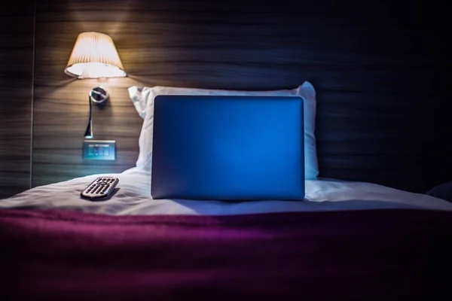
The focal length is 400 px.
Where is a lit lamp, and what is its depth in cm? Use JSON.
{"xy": [94, 65], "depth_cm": 154.6}
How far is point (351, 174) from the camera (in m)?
1.566
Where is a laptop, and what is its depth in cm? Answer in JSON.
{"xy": [227, 148], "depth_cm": 94.4}
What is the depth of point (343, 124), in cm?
156.5
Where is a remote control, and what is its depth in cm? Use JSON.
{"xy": [100, 189], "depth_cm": 95.4}
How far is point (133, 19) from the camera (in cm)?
157.1
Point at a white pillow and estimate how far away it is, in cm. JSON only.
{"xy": [147, 114], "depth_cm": 143.4}
